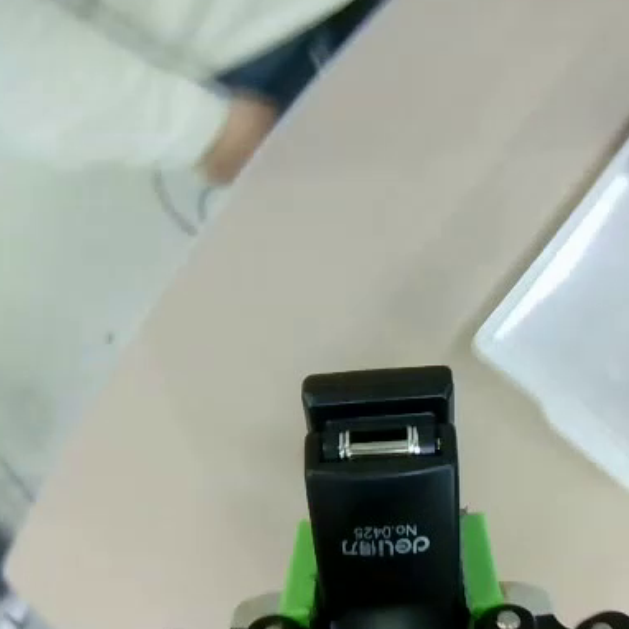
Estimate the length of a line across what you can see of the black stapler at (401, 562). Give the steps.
Actual span ≈ 2.7 cm
Endpoints: (317, 568), (462, 558)
Span in pixels = sqrt((462 - 317)^2 + (568 - 558)^2) = 145 px
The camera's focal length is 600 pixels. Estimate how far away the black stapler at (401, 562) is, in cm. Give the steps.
Distance from the camera = focal length * actual span / span in pixels = 600 * 2.7 / 145 = 11.2 cm
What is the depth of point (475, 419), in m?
0.43
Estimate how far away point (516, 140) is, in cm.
40.8
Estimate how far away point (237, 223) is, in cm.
44.7
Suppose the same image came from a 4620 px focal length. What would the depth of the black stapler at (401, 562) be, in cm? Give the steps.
Distance from the camera = focal length * actual span / span in pixels = 4620 * 2.7 / 145 = 86.0 cm
